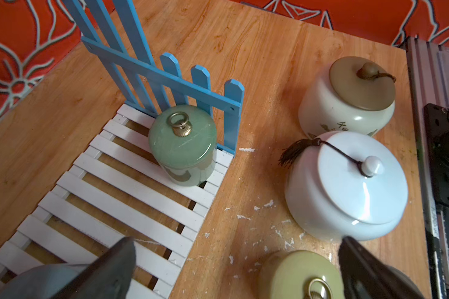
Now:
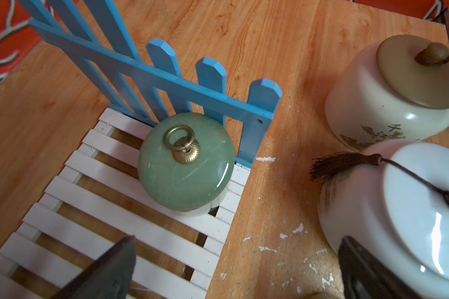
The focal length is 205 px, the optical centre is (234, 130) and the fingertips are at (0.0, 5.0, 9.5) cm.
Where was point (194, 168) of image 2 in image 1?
[187, 140]
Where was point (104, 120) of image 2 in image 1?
[120, 113]
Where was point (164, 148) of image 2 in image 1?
[167, 126]
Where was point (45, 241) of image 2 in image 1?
[73, 199]
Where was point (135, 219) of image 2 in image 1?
[141, 187]
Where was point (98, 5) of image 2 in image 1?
[128, 23]
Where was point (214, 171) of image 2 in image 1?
[202, 142]
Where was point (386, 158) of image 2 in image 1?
[323, 140]
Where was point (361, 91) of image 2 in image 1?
[318, 97]
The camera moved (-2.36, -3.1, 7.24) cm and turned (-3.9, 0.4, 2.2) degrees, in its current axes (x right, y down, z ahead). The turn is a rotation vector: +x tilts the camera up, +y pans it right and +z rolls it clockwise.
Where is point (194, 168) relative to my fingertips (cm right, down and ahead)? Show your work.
Match in image 1: (187, 140)
Lens distortion: small
Corrected for the turn = (187, 140) rotated by (3.9, -0.4, -2.2) degrees = (186, 128)
Shift in y = 128 - 168 = -40 px
Pixels from centre = 128 - 130 = -2 px
Depth = (focal length * move down - pixels from centre * move ahead) / shift = (205 * (-3.1) - (-2) * 7.24) / (-40) = (-635.5 - (-14.48)) / (-40) = -621.02 / (-40) = 15.5 cm
Right of the camera = (x - centre x) * depth / focal length = (194 - 234) * 15.5 / 205 = -3.0 cm
Down from the camera = (y - centre y) * depth / focal length = (168 - 130) * 15.5 / 205 = 2.9 cm
Offset = (right, down, depth) - fingertips = (-3.0, 2.9, 15.5) - (0.0, 5.0, 9.5) = (-3.0, -2.1, 6.0) cm
Would closing now pinch that exact spot? no
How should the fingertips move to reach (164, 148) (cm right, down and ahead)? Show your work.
Match in image 1: (167, 126)
Lens distortion: small
Corrected for the turn = (167, 126) rotated by (3.9, -0.4, -2.2) degrees = (165, 115)
Shift in y = 115 - 148 = -33 px
Pixels from centre = 115 - 130 = -15 px
Depth = (focal length * move down - pixels from centre * move ahead) / shift = (205 * (-3.1) - (-15) * 7.24) / (-33) = (-635.5 - (-108.6)) / (-33) = -526.9 / (-33) = 16.0 cm
Right of the camera = (x - centre x) * depth / focal length = (164 - 234) * 16.0 / 205 = -5.5 cm
Down from the camera = (y - centre y) * depth / focal length = (148 - 130) * 16.0 / 205 = 1.4 cm
Offset = (right, down, depth) - fingertips = (-5.5, 1.4, 16.0) - (0.0, 5.0, 9.5) = (-5.5, -3.6, 6.5) cm
Would closing now pinch that exact spot? no
